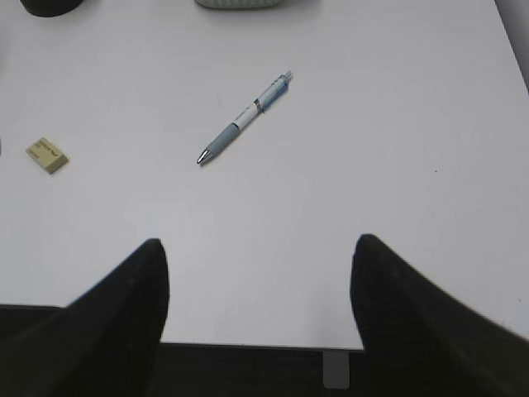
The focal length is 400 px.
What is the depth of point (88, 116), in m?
0.412
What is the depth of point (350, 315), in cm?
31.4
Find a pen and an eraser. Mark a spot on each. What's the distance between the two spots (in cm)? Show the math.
Pen: pixel (278, 88), depth ≈ 41.5 cm
Eraser: pixel (43, 150), depth ≈ 37.9 cm
Difference across the image ≈ 22.9 cm
Depth difference = 41.5 - 37.9 = 3.6 cm
Distance = √(difference across the image² + depth difference²) = √(22.9² + 3.6²) = 23.2 cm
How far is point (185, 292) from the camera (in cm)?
32.4
